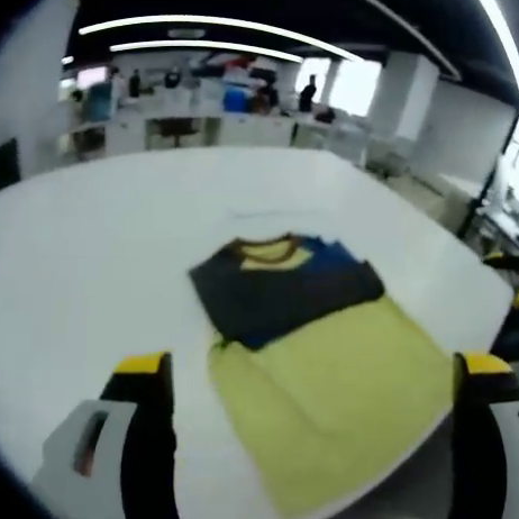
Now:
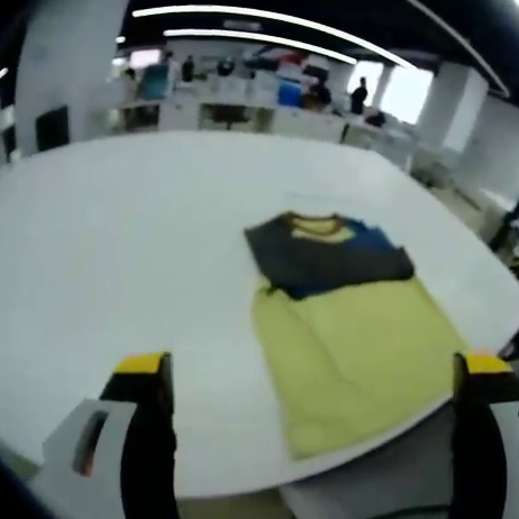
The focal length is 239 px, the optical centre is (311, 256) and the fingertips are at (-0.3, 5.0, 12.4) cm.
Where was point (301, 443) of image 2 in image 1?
[287, 504]
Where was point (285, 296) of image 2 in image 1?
[242, 347]
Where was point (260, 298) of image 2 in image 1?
[214, 356]
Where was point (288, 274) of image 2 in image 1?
[242, 320]
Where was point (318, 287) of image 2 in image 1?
[277, 329]
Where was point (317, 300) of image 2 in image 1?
[277, 346]
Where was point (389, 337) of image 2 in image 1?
[365, 373]
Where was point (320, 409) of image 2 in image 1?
[300, 468]
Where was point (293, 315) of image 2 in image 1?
[253, 368]
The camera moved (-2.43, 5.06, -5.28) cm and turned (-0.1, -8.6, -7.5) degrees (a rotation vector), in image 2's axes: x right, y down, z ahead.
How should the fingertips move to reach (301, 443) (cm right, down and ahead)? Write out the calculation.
Same point in image 1: (287, 504)
Lens distortion: too large to triangulate
Estimated depth ≈ 20.4 cm
Right of the camera ≈ -1.1 cm
Down from the camera ≈ 20.8 cm
Offset = (right, down, depth) - fingertips = (-1.1, 20.8, 20.4) - (-0.3, 5.0, 12.4) = (-0.8, 15.8, 8.0) cm
Between the fingers? no
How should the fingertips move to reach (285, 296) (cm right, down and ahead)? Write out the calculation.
Same point in image 1: (242, 347)
Lens distortion: too large to triangulate
Estimated depth ≈ 35.6 cm
Right of the camera = (x - centre x) × depth / focal length = (285 - 311) × 35.6 / 239 = -3.9 cm
Down from the camera = (y - centre y) × depth / focal length = (296 - 256) × 35.6 / 239 = 6.0 cm
Offset = (right, down, depth) - fingertips = (-3.9, 6.0, 35.6) - (-0.3, 5.0, 12.4) = (-3.6, 1.0, 23.2) cm
Between the fingers? no
